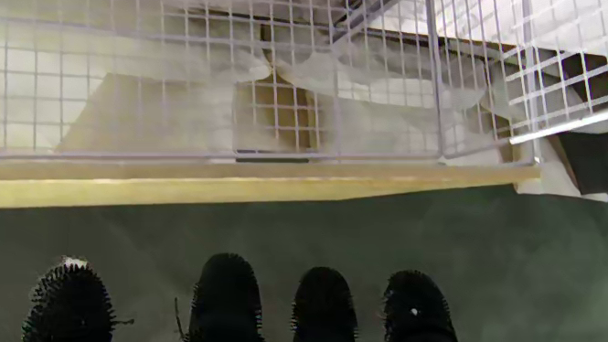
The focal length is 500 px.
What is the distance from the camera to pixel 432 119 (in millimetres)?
909

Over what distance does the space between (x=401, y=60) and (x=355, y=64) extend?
0.099m

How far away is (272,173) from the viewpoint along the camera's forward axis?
231 millimetres

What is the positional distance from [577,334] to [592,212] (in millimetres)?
263

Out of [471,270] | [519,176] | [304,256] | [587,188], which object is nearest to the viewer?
[519,176]

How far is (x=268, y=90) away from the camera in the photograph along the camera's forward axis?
818mm

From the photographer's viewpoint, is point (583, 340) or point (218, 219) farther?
point (583, 340)

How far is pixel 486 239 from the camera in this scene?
2.946 feet

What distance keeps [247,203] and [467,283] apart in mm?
412

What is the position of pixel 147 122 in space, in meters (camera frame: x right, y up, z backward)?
(-0.227, 0.070, -0.744)

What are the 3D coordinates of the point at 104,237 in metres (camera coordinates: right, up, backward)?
(-0.271, -0.091, -0.694)

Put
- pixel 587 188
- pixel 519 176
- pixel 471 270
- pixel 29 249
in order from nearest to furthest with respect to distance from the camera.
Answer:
pixel 519 176
pixel 29 249
pixel 471 270
pixel 587 188

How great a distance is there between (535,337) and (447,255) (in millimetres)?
240

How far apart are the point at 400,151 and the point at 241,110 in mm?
283

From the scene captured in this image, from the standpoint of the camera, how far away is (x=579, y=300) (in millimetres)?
965

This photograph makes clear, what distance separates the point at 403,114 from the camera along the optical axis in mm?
891

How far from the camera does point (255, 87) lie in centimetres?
81.0

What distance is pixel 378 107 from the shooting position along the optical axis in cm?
87.5

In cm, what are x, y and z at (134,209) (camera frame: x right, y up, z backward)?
(-23.5, -5.5, -70.9)

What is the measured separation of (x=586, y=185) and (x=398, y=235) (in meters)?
0.515

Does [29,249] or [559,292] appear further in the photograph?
[559,292]

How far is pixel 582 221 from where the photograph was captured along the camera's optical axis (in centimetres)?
102.3

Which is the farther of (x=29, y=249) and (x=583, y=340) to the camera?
(x=583, y=340)
